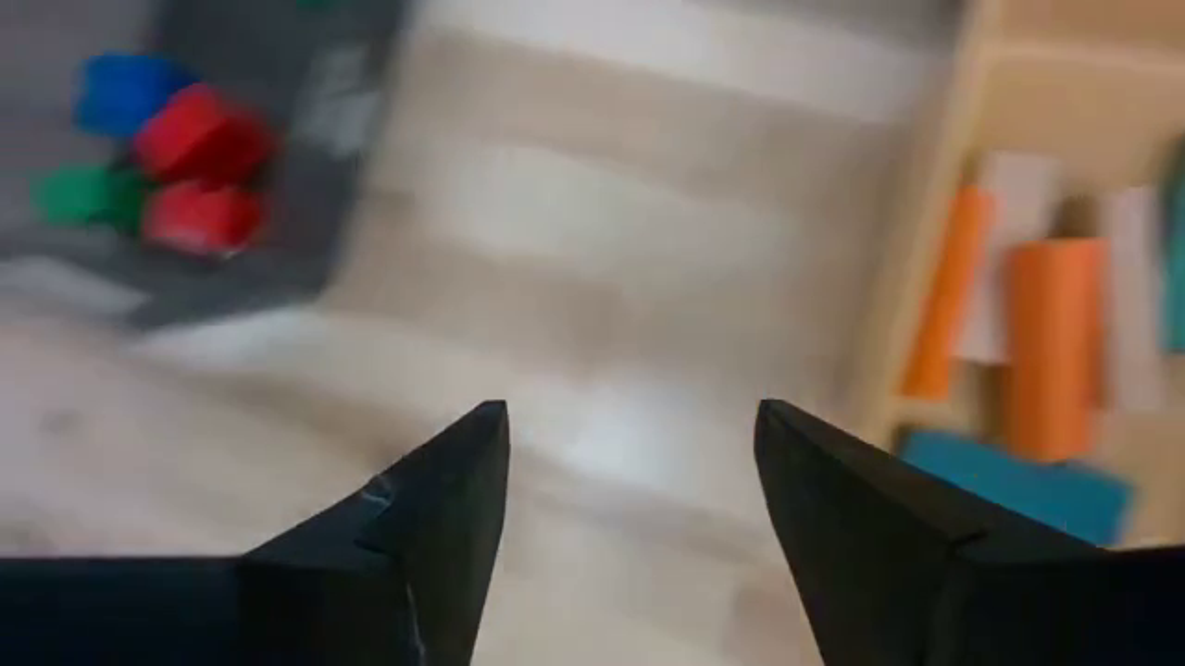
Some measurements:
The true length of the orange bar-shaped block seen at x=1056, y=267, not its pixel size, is 74 mm.
